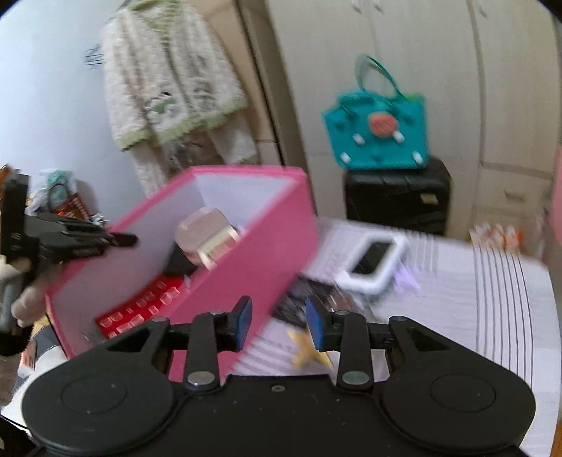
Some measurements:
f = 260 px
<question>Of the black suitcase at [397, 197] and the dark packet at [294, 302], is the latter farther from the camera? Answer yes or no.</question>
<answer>no</answer>
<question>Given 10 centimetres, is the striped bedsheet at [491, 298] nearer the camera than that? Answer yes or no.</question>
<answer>no</answer>
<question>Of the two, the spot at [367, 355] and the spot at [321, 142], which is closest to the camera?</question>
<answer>spot at [367, 355]</answer>
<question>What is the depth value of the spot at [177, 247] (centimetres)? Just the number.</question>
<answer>37.2</answer>
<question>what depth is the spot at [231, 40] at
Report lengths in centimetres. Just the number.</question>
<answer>90.5</answer>
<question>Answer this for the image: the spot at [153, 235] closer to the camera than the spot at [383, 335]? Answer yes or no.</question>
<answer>no</answer>
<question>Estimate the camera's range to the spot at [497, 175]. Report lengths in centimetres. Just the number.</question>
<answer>70.2</answer>
